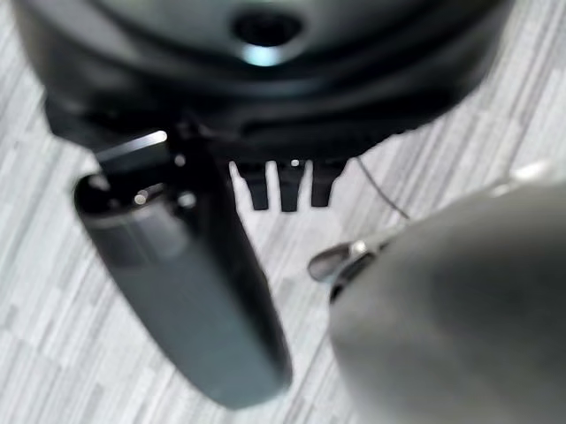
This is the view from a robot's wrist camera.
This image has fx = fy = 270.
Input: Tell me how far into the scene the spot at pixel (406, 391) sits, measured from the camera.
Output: 14.2 cm
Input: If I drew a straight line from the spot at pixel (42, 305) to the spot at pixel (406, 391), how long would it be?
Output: 88.3 cm
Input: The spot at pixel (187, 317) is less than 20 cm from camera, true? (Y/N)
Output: Y
